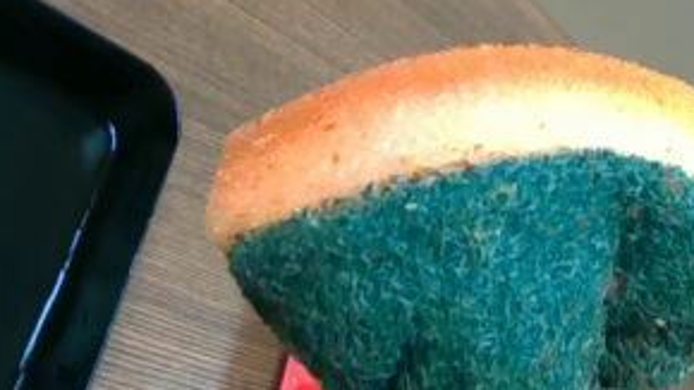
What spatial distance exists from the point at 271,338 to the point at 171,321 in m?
0.05

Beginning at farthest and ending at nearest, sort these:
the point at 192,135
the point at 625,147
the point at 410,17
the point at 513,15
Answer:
the point at 513,15, the point at 410,17, the point at 192,135, the point at 625,147

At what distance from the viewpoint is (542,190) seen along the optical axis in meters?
0.06

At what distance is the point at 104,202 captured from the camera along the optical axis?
1.105 ft

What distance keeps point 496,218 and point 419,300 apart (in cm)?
1.0

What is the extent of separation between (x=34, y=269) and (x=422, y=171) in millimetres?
285

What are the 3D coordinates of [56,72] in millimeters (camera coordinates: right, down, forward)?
(-111, -49, 331)

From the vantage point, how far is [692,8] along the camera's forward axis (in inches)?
22.75

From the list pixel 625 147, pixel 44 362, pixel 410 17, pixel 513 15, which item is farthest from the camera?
pixel 513 15

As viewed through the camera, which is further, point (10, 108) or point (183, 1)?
point (183, 1)

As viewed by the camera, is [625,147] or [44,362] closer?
[625,147]

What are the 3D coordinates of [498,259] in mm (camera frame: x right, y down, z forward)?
(13, 6, 66)

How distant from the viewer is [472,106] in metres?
0.07

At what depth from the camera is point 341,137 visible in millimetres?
70

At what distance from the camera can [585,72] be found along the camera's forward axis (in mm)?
69

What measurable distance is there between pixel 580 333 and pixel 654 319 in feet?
0.04

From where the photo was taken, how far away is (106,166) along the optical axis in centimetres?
34.3

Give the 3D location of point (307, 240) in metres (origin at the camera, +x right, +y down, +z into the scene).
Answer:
(-0.003, 0.004, 0.069)

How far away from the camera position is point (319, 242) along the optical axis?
0.224ft

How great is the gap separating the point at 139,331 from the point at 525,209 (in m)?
0.30

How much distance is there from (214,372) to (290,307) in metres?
0.30

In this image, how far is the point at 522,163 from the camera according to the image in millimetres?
63

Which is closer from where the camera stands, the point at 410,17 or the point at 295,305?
the point at 295,305
